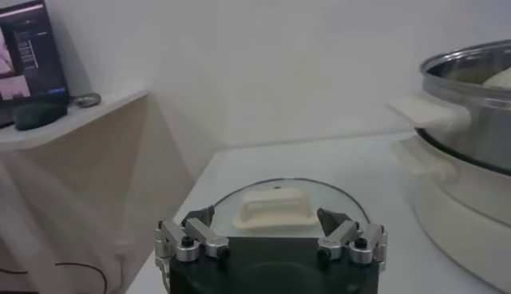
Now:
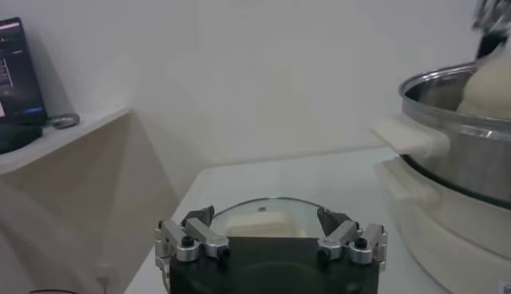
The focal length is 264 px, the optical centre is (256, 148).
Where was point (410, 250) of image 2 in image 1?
[424, 229]
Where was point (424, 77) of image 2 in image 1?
[446, 57]
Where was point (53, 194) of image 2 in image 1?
[75, 173]
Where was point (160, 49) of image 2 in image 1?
[178, 32]
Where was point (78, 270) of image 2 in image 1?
[97, 246]
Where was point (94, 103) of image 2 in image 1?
[114, 85]
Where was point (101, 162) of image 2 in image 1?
[120, 143]
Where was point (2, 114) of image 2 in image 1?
[28, 94]
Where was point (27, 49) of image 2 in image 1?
[51, 31]
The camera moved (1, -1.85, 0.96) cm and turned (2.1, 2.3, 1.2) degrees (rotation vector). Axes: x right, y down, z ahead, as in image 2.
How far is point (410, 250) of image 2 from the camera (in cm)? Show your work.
Match in image 1: (424, 229)
Lens distortion: small
Without the rotation = (424, 229) rotated by (-2.1, -2.3, -1.2) degrees = (413, 234)
Shift in y = 234 - 250 = -16 px
Pixels from centre = 234 - 148 = 86 px
Depth = (focal length * move down - pixels from centre * move ahead) / shift = (264 * (-1.85) - 86 * 0.96) / (-16) = (-488.4 - 82.56) / (-16) = -570.96 / (-16) = 35.7 cm
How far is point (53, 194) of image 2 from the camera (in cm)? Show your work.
Match in image 1: (75, 173)
Lens distortion: small
Without the rotation = (75, 173) rotated by (-2.1, -2.3, -1.2) degrees = (59, 188)
Shift in x = 59 - 53 = 6 px, too small to triangulate
Estimated depth ≈ 85.2 cm
